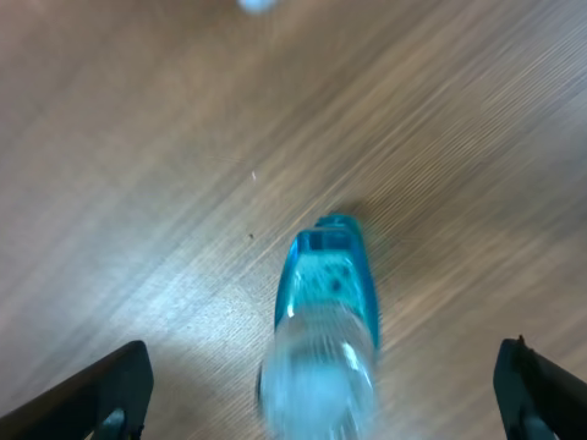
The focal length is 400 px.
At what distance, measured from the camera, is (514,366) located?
82mm

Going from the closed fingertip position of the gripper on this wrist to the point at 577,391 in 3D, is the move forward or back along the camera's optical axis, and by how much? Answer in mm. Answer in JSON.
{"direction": "back", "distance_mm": 31}

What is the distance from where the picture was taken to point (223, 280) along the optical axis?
288 mm

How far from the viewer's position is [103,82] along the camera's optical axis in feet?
0.967

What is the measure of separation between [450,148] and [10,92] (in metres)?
0.320

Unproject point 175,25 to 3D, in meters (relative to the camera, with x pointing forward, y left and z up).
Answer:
(0.283, 0.082, 0.136)

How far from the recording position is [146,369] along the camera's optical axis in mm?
95

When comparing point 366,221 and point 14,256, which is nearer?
point 366,221

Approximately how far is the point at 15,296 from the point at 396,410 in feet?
0.978

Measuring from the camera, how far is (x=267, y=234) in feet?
0.919

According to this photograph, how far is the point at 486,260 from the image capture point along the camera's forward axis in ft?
0.834

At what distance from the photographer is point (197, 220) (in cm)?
28.9

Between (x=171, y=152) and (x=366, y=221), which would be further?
(x=171, y=152)

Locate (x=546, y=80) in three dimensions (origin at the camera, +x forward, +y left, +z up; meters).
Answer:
(0.241, -0.162, 0.090)

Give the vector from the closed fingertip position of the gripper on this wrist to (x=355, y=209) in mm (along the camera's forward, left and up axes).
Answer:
(173, -36, 41)

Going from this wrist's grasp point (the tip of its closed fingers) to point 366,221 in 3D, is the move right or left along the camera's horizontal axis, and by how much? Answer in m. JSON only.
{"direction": "right", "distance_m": 0.043}

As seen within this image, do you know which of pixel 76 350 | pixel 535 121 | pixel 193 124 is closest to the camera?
pixel 535 121

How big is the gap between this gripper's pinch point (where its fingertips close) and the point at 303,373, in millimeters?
7

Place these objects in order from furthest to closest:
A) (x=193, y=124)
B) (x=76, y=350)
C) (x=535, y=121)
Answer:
(x=76, y=350)
(x=193, y=124)
(x=535, y=121)

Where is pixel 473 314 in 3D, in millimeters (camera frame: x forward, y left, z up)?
(258, -122, -64)

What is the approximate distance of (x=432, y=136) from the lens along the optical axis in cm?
25.6

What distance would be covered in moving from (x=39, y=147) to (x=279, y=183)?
0.183 meters

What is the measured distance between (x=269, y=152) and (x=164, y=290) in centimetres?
12.6

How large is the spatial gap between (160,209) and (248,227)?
0.217ft

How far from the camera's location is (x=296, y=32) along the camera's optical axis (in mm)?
268

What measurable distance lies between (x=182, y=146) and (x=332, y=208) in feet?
0.376

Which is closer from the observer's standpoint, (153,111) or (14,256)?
(153,111)
